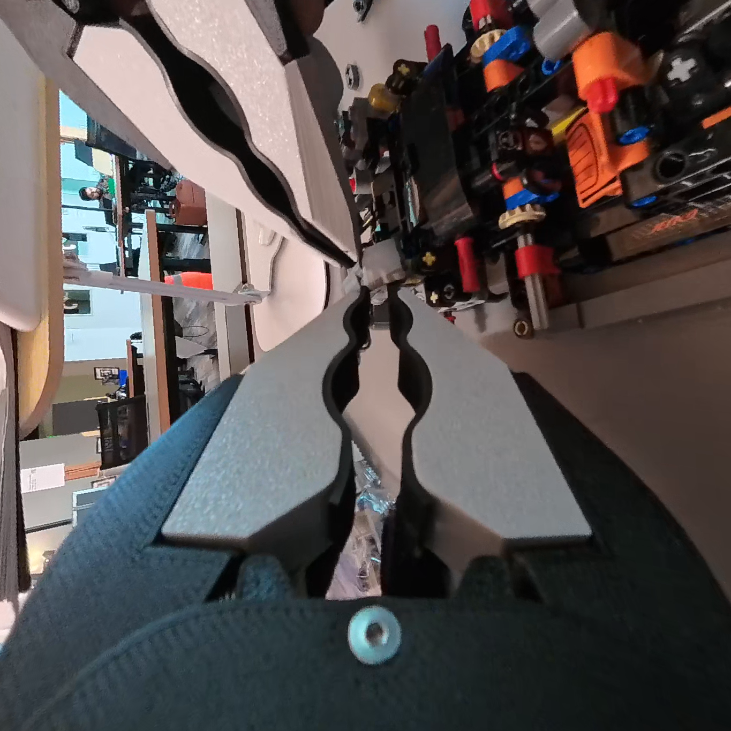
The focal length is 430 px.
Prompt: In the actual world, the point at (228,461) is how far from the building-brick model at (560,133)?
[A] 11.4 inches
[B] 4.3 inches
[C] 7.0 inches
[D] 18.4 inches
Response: [B]

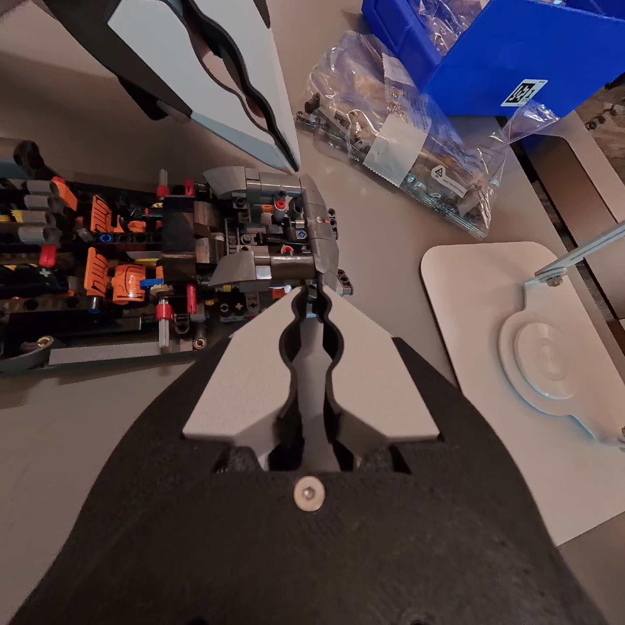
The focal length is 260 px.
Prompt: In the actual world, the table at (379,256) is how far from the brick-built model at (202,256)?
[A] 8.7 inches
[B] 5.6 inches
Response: [B]

